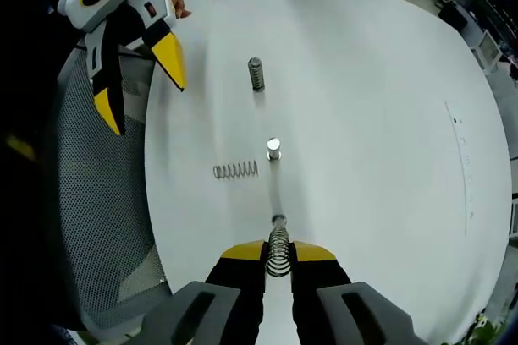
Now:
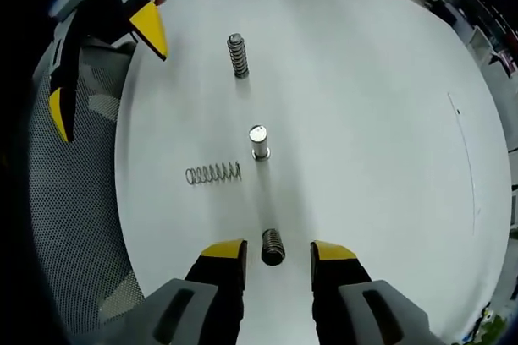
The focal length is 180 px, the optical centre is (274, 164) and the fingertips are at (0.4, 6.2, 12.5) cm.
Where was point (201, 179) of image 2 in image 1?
[225, 175]
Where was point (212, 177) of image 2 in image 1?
[234, 173]
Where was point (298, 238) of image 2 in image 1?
[302, 233]
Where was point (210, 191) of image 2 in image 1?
[232, 185]
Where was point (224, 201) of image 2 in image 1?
[244, 194]
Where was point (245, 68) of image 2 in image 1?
[262, 83]
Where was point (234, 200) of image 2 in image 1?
[252, 194]
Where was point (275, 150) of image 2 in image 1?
[285, 153]
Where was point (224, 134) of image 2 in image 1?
[244, 137]
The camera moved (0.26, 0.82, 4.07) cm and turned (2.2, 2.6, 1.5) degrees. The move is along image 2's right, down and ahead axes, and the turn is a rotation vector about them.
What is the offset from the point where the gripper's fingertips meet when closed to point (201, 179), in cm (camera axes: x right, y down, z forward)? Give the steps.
In image 1: (225, 175)
Lens distortion: too large to triangulate
Depth by eye: about 16.4 cm
Right of the camera: about -7.1 cm
Down from the camera: about 1.5 cm
From the fingertips = (right, down, depth) - fingertips = (-7.1, 1.5, 16.4) - (0.4, 6.2, 12.5) = (-7.5, -4.7, 3.9) cm
Between the fingers? no
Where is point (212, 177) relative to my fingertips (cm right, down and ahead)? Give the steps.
In image 1: (234, 173)
Lens distortion: too large to triangulate
Depth by eye: about 16.5 cm
Right of the camera: about -6.1 cm
Down from the camera: about 1.2 cm
From the fingertips = (right, down, depth) - fingertips = (-6.1, 1.2, 16.5) - (0.4, 6.2, 12.5) = (-6.5, -5.0, 4.0) cm
Between the fingers? no
